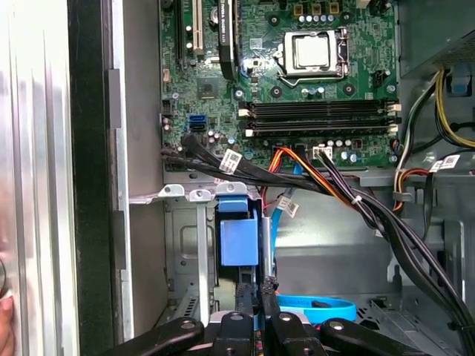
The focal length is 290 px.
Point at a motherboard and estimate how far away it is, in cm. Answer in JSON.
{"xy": [264, 76], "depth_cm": 30.5}
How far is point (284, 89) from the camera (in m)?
0.305
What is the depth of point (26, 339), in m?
0.335
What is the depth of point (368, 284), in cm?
32.2
